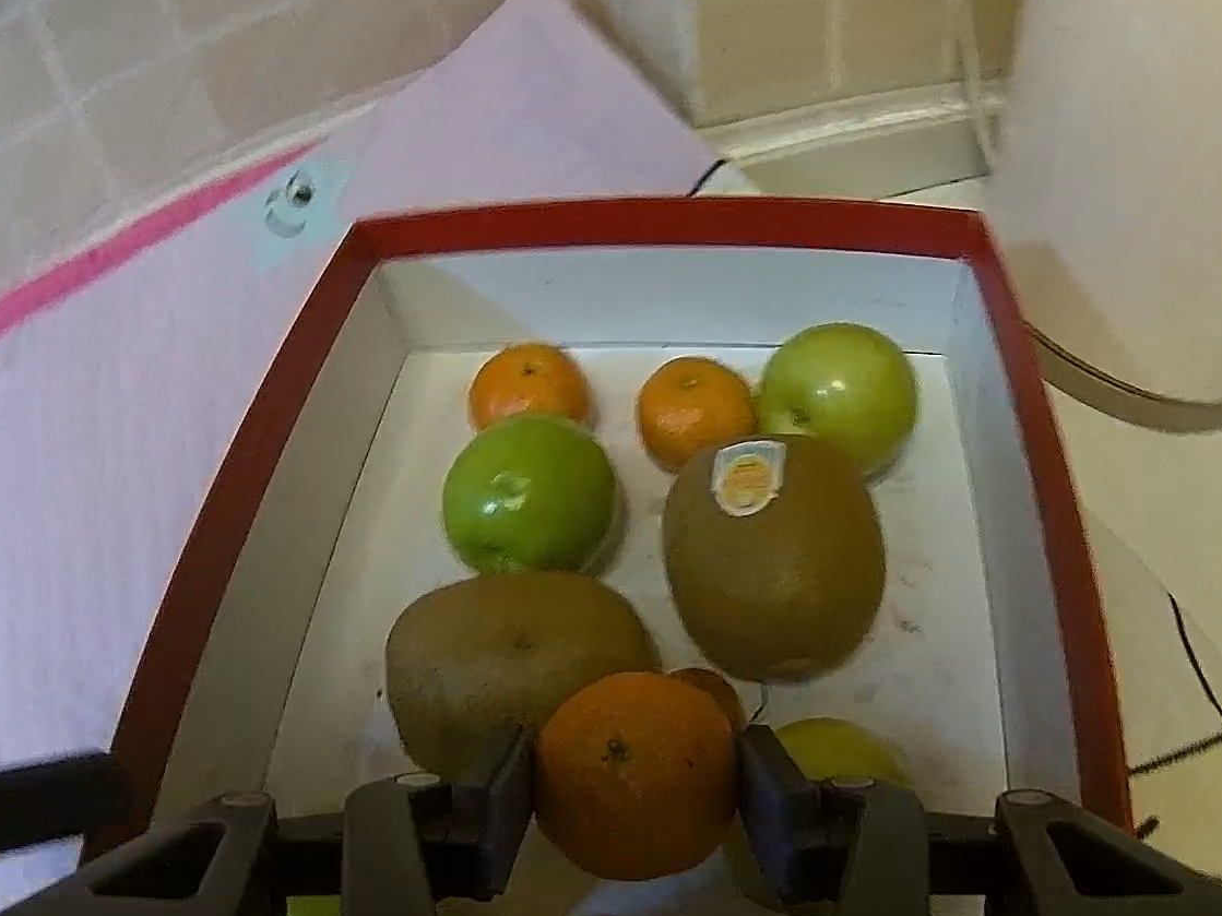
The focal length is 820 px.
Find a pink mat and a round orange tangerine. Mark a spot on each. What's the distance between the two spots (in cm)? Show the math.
Pink mat: at (35, 521), depth ≈ 29.3 cm
Round orange tangerine: at (638, 772), depth ≈ 12.4 cm
Difference across the image ≈ 27.4 cm
Depth difference = 29.3 - 12.4 = 16.9 cm
Distance = √(difference across the image² + depth difference²) = √(27.4² + 16.9²) = 32.2 cm
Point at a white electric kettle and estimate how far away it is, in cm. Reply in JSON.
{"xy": [1215, 105], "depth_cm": 18.4}
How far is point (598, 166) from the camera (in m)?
0.342
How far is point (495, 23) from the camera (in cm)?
36.2
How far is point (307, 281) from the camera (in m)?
0.351
